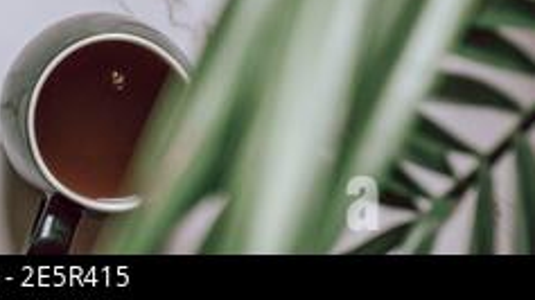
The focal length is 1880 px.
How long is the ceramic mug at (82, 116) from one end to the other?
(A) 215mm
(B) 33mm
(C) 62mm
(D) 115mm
D

